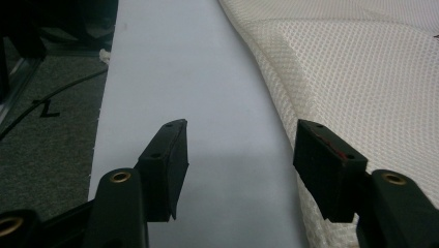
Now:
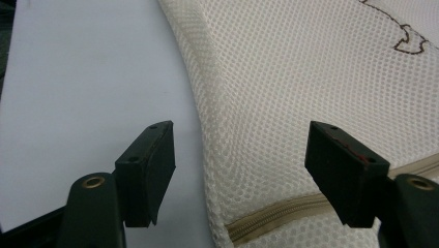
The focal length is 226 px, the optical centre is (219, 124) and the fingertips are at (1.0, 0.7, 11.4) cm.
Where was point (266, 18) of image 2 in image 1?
[345, 49]
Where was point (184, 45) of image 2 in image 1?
[268, 69]
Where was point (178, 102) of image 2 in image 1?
[261, 121]
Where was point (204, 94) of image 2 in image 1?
[294, 114]
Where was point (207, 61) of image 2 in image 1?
[297, 83]
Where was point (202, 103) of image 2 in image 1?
[292, 123]
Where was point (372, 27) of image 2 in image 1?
out of view
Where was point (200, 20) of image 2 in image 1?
[287, 46]
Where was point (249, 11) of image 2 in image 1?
[328, 43]
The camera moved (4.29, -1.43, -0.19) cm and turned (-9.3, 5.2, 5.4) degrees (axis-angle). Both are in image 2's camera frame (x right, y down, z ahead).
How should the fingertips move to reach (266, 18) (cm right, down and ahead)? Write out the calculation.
Match in image 1: (345, 49)
Lens distortion: small
Without the rotation = (345, 49) rotated by (9.3, -5.2, -5.4) degrees = (318, -1)
Disparity in x = 318 - 266 = 52 px
Pixels from centre = 318 - 219 = 99 px
Depth = (focal length * move right - pixels from centre * move ahead) / disparity = (226 * 4.29 - 99 * (-0.19)) / 52 = (969.54 - (-18.81)) / 52 = 988.35 / 52 = 19.0 cm
Right of the camera = (x - centre x) * depth / focal length = (266 - 219) * 19.0 / 226 = 4.0 cm
Down from the camera = (y - centre y) * depth / focal length = (18 - 124) * 19.0 / 226 = -8.9 cm
From the fingertips = (right, down, depth) - fingertips = (4.0, -8.9, 19.0) - (1.0, 0.7, 11.4) = (3.0, -9.6, 7.6) cm
Is that point where the fingertips would close? no
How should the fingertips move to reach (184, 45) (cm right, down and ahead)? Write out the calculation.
Match in image 1: (268, 69)
Lens distortion: small
Without the rotation = (268, 69) rotated by (9.3, -5.2, -5.4) degrees = (242, 26)
Disparity in x = 242 - 184 = 58 px
Pixels from centre = 242 - 219 = 23 px
Depth = (focal length * move right - pixels from centre * move ahead) / disparity = (226 * 4.29 - 23 * (-0.19)) / 58 = (969.54 - (-4.37)) / 58 = 973.91 / 58 = 16.8 cm
Right of the camera = (x - centre x) * depth / focal length = (184 - 219) * 16.8 / 226 = -2.6 cm
Down from the camera = (y - centre y) * depth / focal length = (45 - 124) * 16.8 / 226 = -5.9 cm
From the fingertips = (right, down, depth) - fingertips = (-2.6, -5.9, 16.8) - (1.0, 0.7, 11.4) = (-3.6, -6.6, 5.4) cm
Is that point where the fingertips would close? no
